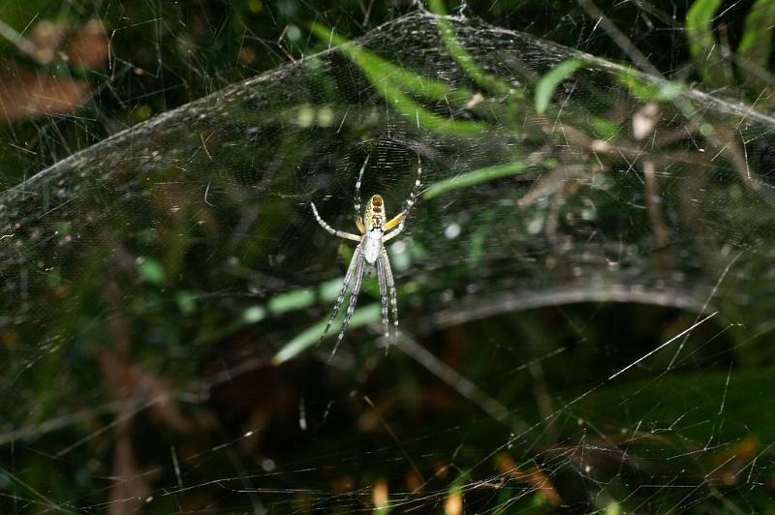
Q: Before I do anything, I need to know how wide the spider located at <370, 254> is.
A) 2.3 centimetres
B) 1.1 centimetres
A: A) 2.3 centimetres
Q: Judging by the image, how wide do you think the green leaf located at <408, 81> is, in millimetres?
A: 9 millimetres
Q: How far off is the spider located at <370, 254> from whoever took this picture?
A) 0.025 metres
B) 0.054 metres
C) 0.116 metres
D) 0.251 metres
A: D) 0.251 metres
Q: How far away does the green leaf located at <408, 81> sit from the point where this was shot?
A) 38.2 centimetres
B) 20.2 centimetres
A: B) 20.2 centimetres
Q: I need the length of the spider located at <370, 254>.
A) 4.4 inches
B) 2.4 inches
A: B) 2.4 inches
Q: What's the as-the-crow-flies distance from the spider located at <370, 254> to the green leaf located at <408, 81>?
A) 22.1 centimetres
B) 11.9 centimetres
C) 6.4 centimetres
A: C) 6.4 centimetres
